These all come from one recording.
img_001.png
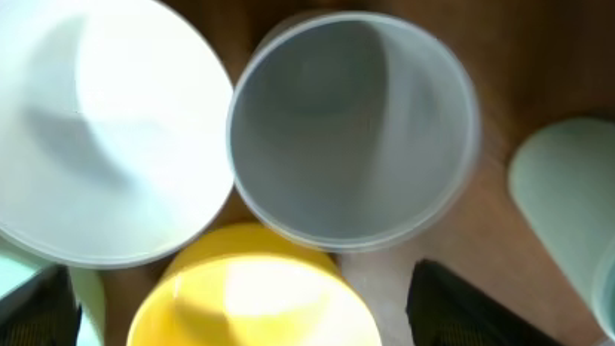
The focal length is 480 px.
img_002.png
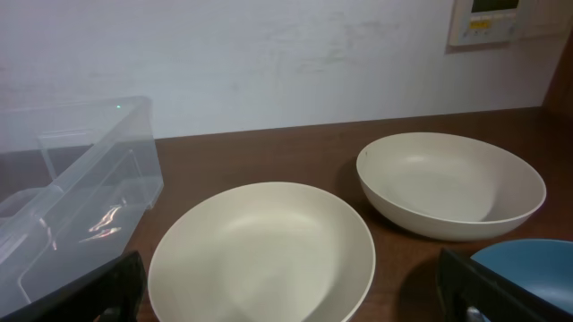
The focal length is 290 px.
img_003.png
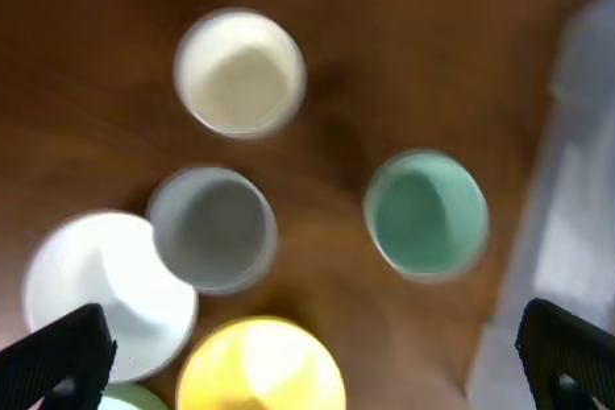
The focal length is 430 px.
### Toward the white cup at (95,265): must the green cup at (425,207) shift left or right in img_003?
left

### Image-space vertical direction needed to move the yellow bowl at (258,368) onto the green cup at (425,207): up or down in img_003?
up

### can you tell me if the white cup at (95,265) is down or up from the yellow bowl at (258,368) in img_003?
up

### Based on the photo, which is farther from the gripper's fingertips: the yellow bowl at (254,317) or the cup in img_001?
the yellow bowl

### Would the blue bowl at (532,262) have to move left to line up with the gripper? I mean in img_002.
yes

